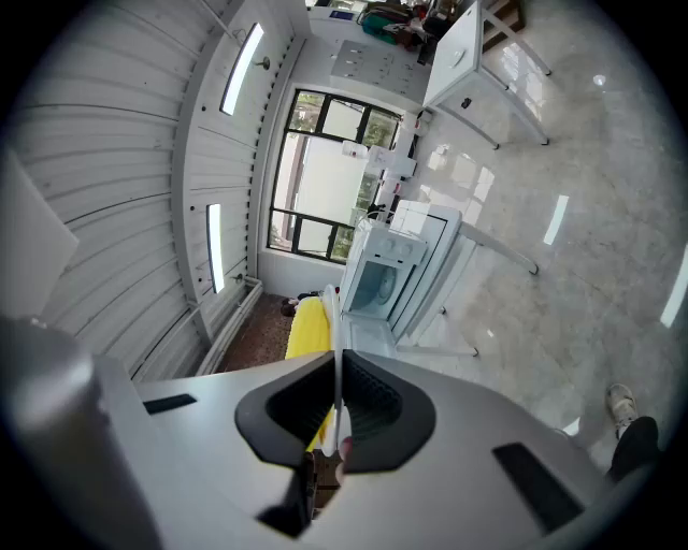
Which lies at a shorter distance from the camera: the spot at pixel x=253, y=260 or the spot at pixel x=468, y=292?
spot at pixel x=468, y=292
Say the depth of the spot at pixel x=283, y=207. (in m) A rough figure will do.
3.4
Of the spot at pixel x=244, y=245 and the spot at pixel x=432, y=145, which sits deeper in the scene?
spot at pixel x=244, y=245
Is it the spot at pixel x=203, y=347 or the spot at pixel x=460, y=183 that's closer to the camera?
spot at pixel x=460, y=183
Not the pixel distance, the real one: how far is the spot at pixel x=203, y=347 from the spot at pixel x=432, y=145 (m)? A rough figure will do.
5.1
